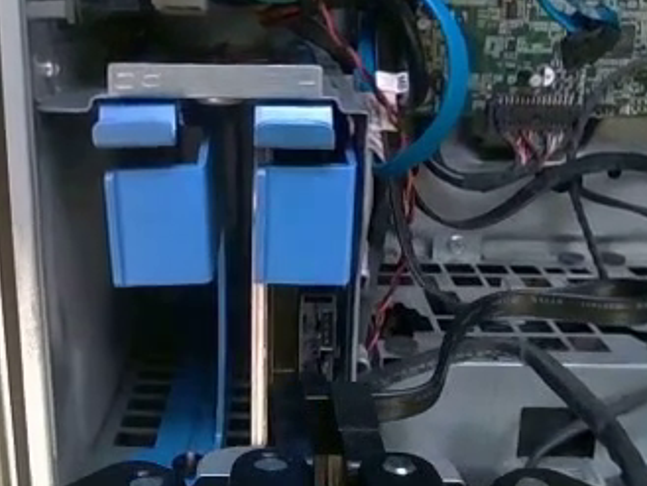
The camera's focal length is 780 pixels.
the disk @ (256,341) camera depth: 7in
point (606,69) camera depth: 12in
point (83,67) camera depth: 7in
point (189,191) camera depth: 6in
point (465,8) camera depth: 11in
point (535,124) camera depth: 12in
